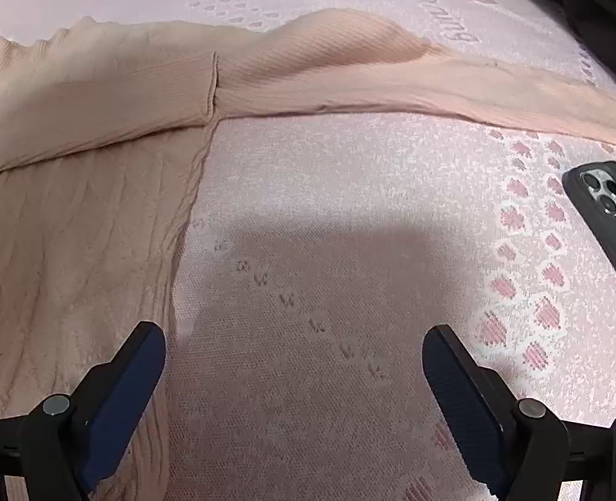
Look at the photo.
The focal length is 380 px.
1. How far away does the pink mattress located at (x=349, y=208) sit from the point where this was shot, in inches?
7.1 inches
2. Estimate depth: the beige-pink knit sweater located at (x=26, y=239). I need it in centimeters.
16.1 centimeters
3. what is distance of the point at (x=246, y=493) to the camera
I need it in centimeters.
11.4 centimeters
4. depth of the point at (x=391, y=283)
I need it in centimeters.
16.0 centimeters
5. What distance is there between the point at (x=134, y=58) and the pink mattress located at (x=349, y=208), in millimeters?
203 millimeters
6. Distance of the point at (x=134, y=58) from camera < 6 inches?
no
